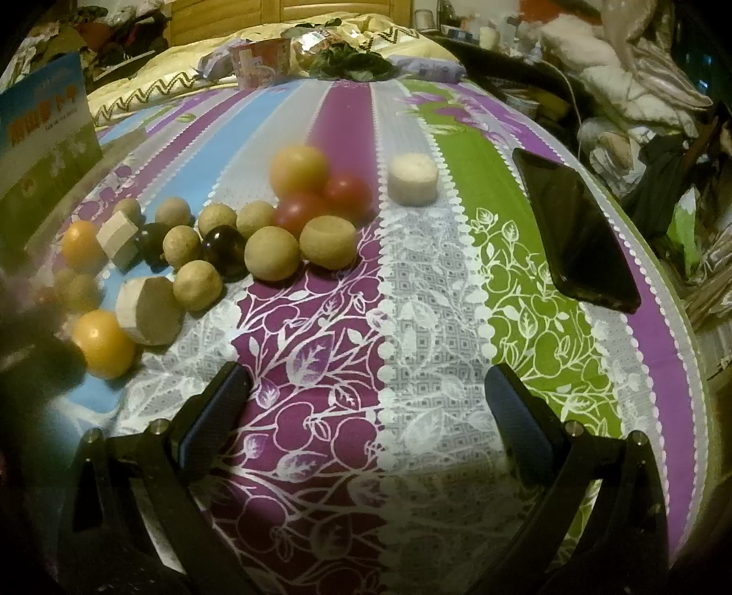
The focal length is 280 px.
Q: How far back from the lens is point (600,332)?
A: 10.6 cm
Q: Compute the depth of point (582,197) in camera coordinates.
A: 17.0 cm
Q: What distance is point (365,282) from the camera at?
A: 12.5 cm
